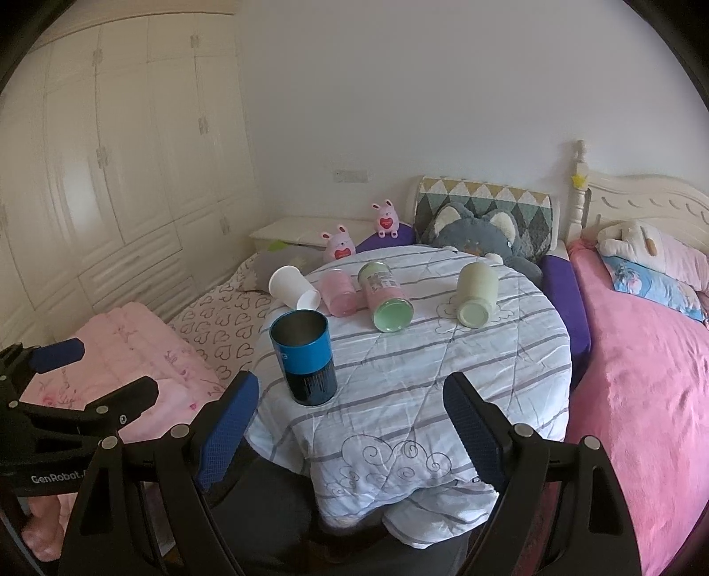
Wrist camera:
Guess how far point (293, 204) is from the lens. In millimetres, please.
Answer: 1960
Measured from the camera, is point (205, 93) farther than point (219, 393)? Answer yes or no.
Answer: Yes
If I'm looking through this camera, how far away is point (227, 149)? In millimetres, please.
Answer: 1722
